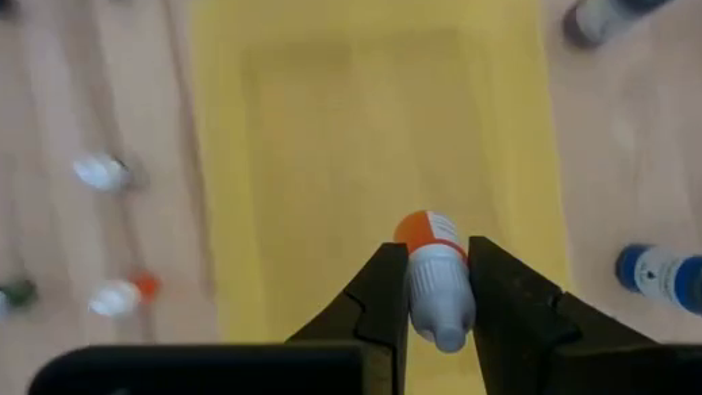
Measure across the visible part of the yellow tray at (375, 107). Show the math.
Actual span ≈ 22.8 cm
Edges: (203, 168), (552, 128)
Apparent span = √((552 − 203)² + (168 − 128)²) = 351 px
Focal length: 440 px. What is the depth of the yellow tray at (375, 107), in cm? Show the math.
Distance = focal length × actual span ÷ apparent span = 440 × 22.8 ÷ 351 = 28.6 cm
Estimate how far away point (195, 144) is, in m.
0.273
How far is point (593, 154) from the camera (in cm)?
29.4
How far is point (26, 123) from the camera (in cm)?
26.5
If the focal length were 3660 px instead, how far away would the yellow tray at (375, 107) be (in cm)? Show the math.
Distance = focal length × actual span ÷ apparent span = 3660 × 22.8 ÷ 351 = 237.7 cm
